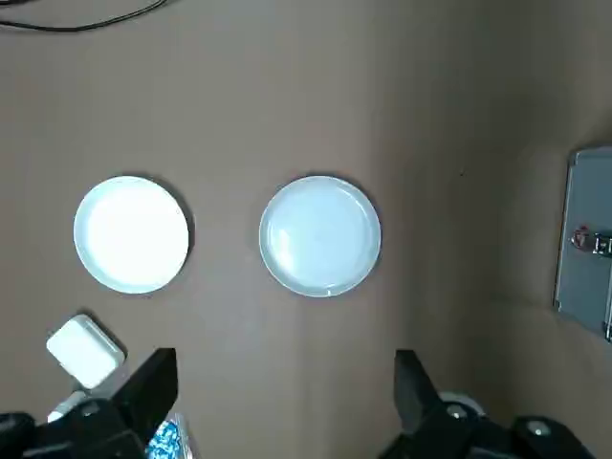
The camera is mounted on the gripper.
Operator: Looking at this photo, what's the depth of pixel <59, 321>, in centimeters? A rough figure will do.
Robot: 62
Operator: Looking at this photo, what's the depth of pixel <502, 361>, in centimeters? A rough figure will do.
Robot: 59
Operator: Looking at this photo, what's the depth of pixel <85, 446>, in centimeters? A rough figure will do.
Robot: 8
